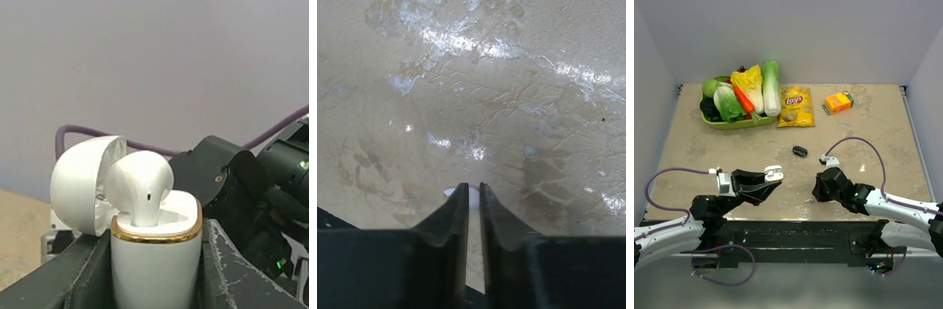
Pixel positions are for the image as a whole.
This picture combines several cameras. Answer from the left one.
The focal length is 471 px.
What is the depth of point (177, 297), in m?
0.110
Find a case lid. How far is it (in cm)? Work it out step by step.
Pixel: (86, 181)
Opposite edges: (72, 229), (96, 137)
Size in pixels = √((96 - 72)² + (229 - 137)²) = 95 px
Actual size ≈ 2.3 cm
Depth = focal length × actual size / size in pixels = 471 × 2.3 / 95 = 11.4 cm
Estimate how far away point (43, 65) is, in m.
0.855
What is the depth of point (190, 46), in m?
0.767
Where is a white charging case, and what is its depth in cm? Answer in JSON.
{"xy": [153, 273], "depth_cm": 10.7}
